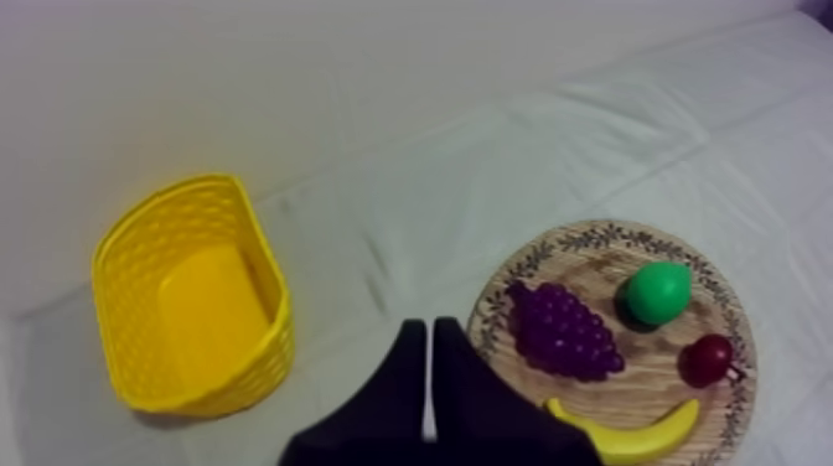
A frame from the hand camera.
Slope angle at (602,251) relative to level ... 8°
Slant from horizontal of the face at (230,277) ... 1°
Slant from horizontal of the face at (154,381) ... 75°
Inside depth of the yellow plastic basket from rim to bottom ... 11 cm
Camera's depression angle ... 58°
